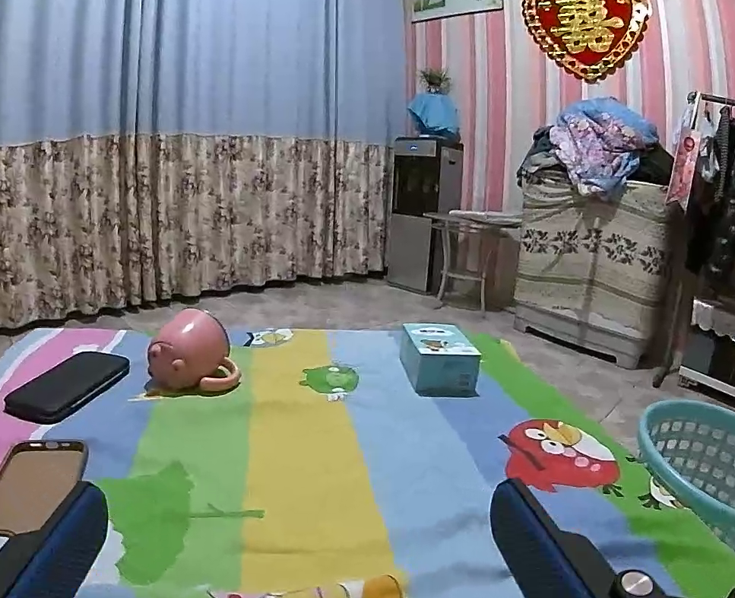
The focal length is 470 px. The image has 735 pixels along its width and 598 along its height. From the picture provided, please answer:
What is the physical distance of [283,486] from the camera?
32.7 centimetres

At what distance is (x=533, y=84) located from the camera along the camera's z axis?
262.4 cm

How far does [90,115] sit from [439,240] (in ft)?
7.209

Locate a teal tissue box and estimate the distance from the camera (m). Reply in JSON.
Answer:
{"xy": [439, 369], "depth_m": 0.504}

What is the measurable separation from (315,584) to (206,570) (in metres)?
0.066

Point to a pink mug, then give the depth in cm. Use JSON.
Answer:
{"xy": [191, 361], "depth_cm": 45.2}

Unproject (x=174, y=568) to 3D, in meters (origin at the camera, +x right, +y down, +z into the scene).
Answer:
(-0.112, 0.160, 0.229)

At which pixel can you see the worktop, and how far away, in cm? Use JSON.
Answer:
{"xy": [320, 479], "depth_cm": 33.9}

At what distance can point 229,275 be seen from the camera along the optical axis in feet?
8.945

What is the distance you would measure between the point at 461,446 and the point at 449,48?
3.265 m

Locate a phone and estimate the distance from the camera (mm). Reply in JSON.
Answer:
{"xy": [31, 498], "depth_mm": 254}

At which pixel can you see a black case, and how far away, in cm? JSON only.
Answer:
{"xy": [67, 386], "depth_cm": 41.4}

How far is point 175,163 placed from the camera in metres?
2.327

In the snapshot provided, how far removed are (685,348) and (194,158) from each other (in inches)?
107.15

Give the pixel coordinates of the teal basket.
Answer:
[711,472]

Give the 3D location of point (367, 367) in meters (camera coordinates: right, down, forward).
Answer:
(0.000, 0.081, 0.561)

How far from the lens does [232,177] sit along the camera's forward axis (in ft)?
8.509

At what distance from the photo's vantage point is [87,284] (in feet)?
6.966

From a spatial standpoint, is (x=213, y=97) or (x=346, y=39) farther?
(x=346, y=39)

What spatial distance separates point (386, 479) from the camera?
1.140 feet

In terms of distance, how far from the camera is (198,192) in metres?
2.469

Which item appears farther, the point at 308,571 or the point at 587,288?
the point at 587,288

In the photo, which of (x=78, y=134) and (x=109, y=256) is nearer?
(x=78, y=134)
